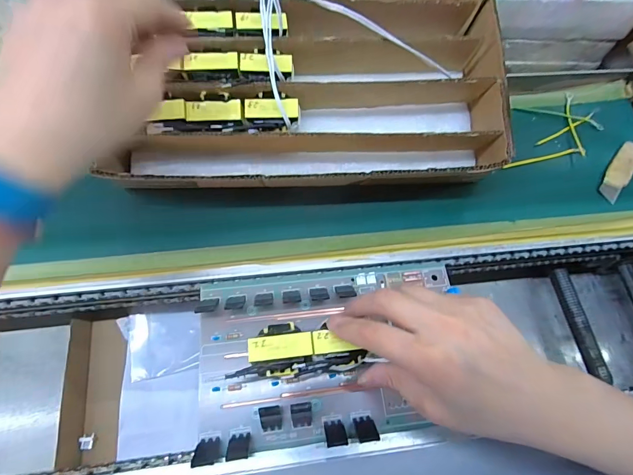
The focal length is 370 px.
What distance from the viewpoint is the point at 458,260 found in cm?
35.3

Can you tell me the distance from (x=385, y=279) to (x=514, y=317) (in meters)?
0.21

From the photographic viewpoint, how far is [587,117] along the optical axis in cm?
42.4

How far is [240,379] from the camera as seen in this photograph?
30.0cm

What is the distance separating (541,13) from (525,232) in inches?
12.15

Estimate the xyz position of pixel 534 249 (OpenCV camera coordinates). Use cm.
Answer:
(21.1, 1.0, 35.4)

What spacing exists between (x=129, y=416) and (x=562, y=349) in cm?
47.6

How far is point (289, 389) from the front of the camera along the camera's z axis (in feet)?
0.98

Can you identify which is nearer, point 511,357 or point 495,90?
point 511,357

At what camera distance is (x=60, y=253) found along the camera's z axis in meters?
0.27

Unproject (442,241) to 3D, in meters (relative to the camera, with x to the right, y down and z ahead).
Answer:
(0.117, 0.003, 0.339)

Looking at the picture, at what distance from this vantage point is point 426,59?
1.086 feet

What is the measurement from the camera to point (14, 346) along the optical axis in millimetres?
396

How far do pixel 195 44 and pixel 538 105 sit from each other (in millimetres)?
390

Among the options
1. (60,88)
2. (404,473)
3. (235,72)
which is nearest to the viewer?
(60,88)

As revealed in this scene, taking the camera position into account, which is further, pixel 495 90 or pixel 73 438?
pixel 73 438

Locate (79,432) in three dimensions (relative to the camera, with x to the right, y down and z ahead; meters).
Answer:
(-0.225, 0.184, 0.360)

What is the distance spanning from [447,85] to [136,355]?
400 mm

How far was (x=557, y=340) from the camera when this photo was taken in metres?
0.43

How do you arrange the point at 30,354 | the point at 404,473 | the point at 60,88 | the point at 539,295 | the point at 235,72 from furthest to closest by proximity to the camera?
the point at 539,295 → the point at 30,354 → the point at 235,72 → the point at 404,473 → the point at 60,88

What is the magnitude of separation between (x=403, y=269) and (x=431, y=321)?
132mm

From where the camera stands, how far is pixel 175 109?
0.984ft

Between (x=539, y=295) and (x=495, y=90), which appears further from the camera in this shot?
(x=539, y=295)
